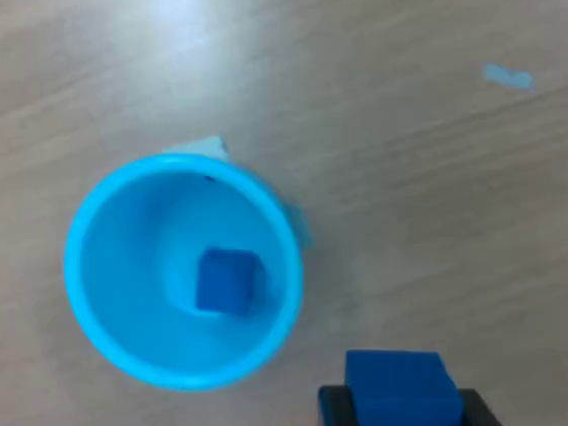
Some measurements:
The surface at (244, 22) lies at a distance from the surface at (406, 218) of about 5.0 inches.
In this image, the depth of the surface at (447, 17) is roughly 11.9 inches.
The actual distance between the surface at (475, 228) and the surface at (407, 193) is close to 1.5 inches.
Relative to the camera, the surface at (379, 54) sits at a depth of 12.1 inches.
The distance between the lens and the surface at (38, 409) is 13.9 inches.
